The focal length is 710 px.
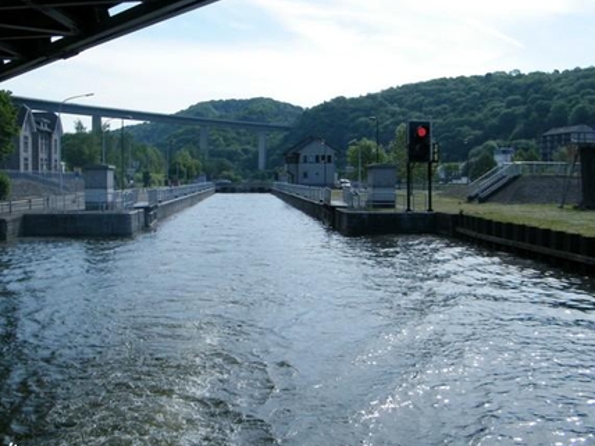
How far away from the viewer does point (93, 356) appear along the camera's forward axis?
43.2 ft

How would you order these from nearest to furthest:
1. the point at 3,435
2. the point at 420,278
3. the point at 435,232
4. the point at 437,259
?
the point at 3,435, the point at 420,278, the point at 437,259, the point at 435,232

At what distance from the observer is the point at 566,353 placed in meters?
13.5

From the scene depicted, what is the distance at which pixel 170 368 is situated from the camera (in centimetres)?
1242

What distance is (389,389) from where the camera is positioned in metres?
11.4

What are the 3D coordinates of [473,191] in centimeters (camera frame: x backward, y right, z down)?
(-5524, 1366, -248)

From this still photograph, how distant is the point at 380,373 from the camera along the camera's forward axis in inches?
486

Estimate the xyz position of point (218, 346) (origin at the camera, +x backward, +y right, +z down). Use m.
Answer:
(-14.06, -1.55, 2.45)

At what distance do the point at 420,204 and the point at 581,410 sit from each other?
38947mm

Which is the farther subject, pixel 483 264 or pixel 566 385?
pixel 483 264

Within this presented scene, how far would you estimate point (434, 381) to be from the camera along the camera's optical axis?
38.8ft

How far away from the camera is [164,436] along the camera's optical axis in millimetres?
9298

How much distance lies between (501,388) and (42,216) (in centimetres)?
3290

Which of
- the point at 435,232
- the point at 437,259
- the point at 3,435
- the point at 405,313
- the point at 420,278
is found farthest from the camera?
the point at 435,232

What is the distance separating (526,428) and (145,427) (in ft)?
17.0

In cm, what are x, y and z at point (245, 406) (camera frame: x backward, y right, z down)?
(-1058, -78, 273)

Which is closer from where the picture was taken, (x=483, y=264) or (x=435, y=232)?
(x=483, y=264)

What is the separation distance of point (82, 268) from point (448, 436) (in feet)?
61.8

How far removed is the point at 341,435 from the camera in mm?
9468

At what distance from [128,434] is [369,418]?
10.9 feet

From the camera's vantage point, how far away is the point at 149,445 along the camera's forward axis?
9009 mm

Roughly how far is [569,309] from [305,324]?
6822 mm

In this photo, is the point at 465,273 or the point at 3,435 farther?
the point at 465,273
